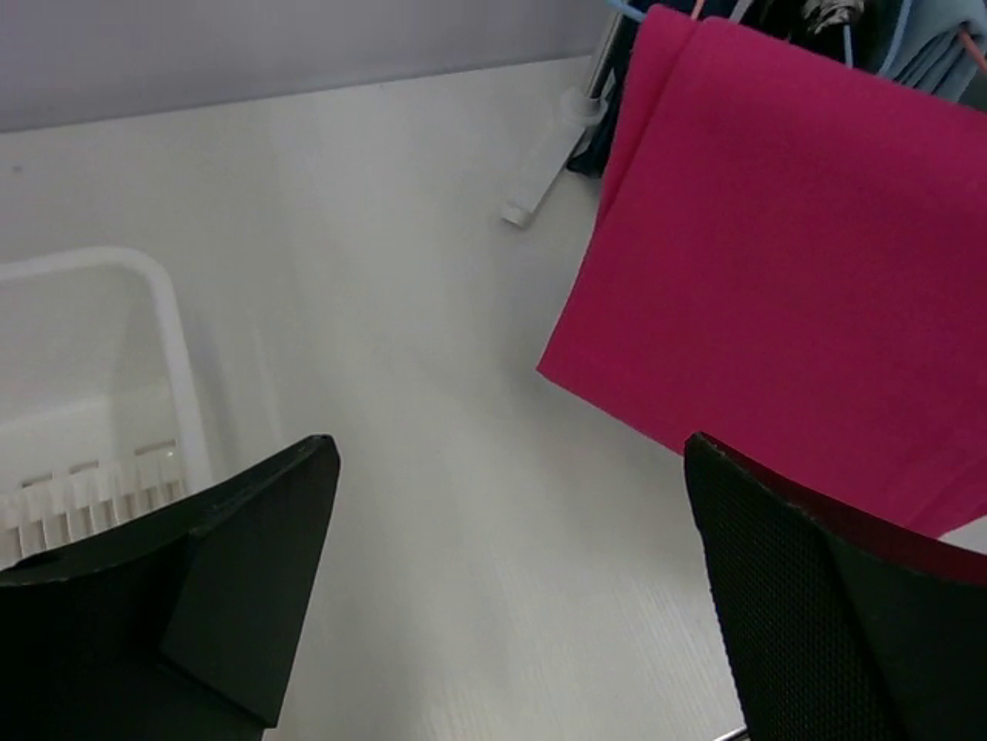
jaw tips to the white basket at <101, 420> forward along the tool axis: 18.3 cm
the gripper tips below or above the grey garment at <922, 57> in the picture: below
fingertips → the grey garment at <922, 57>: 43.4 cm
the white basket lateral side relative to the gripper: left
